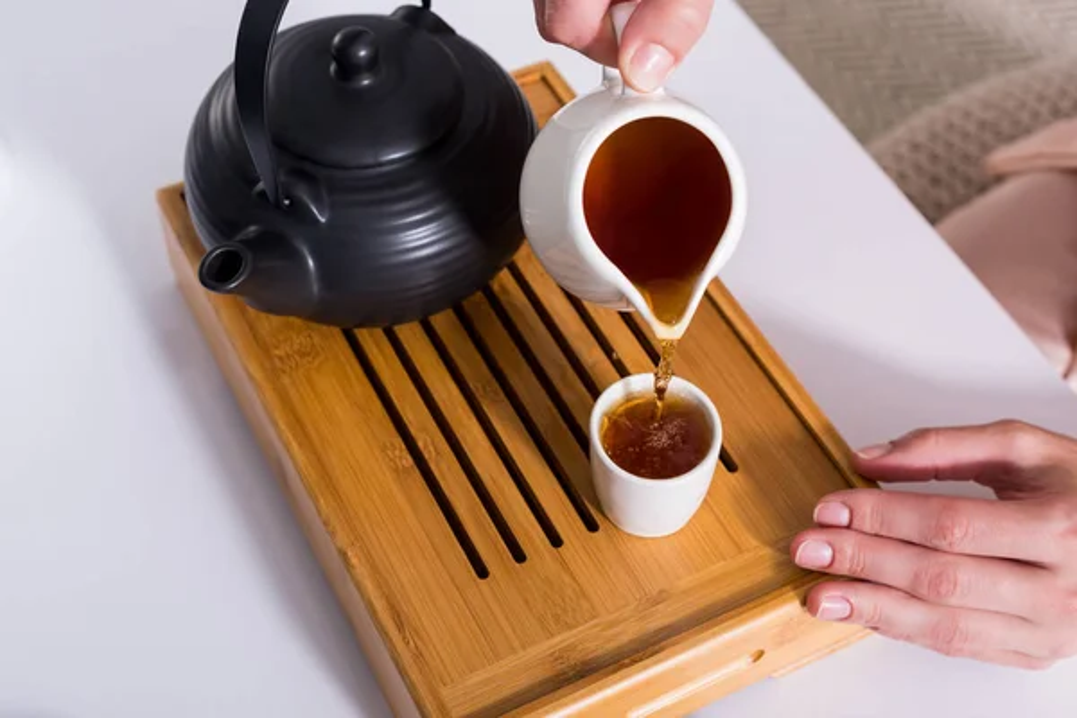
Relative to the camera, the white teacup sits at a depth of 29.7 inches.
Measured in 3D, the distance from the white teacup at (x=638, y=490) to the teapot lid at (x=363, y=88) is 7.8 inches.
Taking depth into account, pixel (x=661, y=462) and pixel (x=361, y=508) are 4.9 inches apart.
The teapot lid has a depth from the camera of 30.9 inches.
Pixel (x=869, y=596) has a depth from the camera of 30.5 inches.
The distance between the camera and pixel (x=291, y=203) comes out to 30.5 inches.
